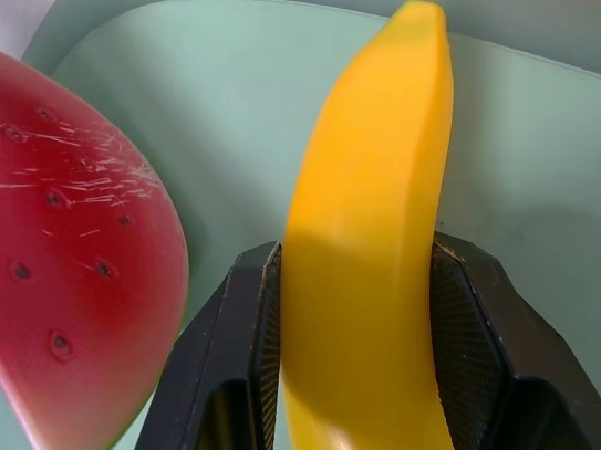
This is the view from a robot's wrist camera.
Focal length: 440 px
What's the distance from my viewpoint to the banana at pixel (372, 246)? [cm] 7.9 cm
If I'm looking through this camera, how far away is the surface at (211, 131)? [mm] 132 mm
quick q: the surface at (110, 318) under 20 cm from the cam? yes
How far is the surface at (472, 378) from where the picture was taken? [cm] 6.6 cm
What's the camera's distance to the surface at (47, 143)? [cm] 10.5 cm
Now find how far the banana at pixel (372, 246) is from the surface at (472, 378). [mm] 27 mm
